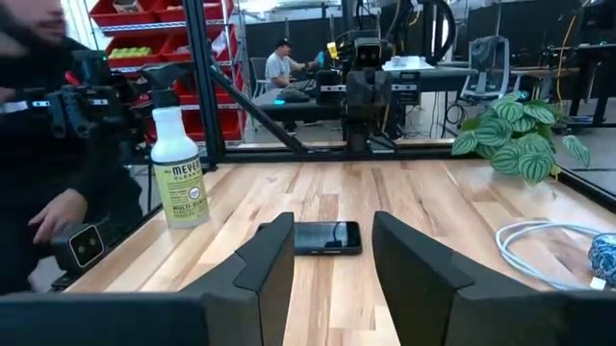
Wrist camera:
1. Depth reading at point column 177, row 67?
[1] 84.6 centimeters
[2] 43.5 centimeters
2
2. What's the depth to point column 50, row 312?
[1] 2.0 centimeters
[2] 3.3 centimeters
2
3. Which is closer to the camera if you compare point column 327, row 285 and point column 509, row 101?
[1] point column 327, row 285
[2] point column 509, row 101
1
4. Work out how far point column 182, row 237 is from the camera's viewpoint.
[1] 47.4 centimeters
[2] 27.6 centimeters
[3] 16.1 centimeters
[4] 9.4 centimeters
1
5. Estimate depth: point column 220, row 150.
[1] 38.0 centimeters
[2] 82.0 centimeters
2
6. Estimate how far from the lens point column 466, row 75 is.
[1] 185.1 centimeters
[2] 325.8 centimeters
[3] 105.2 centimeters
3
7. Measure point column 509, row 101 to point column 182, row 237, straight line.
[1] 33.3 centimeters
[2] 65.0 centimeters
2
